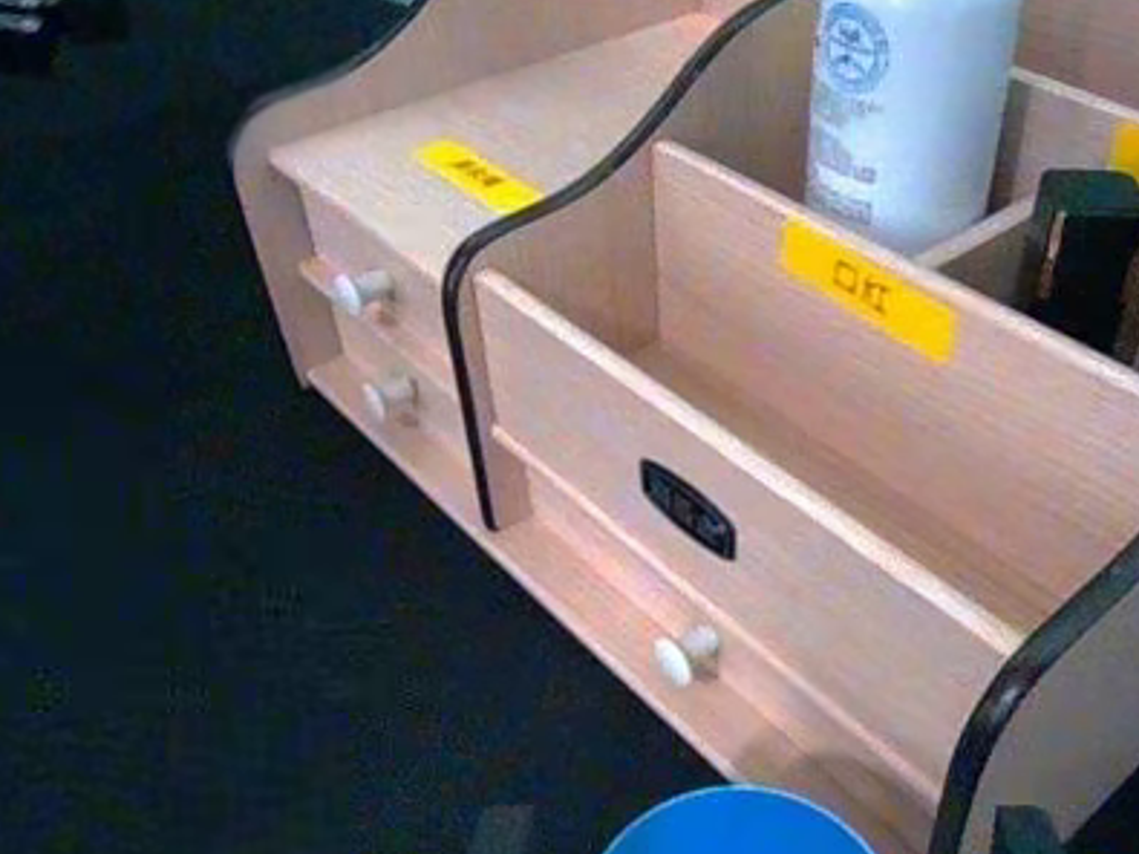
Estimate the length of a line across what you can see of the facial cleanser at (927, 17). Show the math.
True size ≈ 4.2 cm
Edges: (816, 9), (1018, 25)
Size in the image = √((1018 - 816)² + (25 - 9)²) = 203 px
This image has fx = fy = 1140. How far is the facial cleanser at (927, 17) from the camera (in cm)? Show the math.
Distance from the camera = focal length · true size / size in the image = 1140 · 4.2 / 203 = 23.6 cm
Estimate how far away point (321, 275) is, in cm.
35.3
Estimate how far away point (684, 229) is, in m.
0.29
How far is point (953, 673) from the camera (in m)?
0.20
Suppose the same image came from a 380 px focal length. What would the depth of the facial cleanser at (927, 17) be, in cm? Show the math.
Distance from the camera = focal length · true size / size in the image = 380 · 4.2 / 203 = 7.9 cm
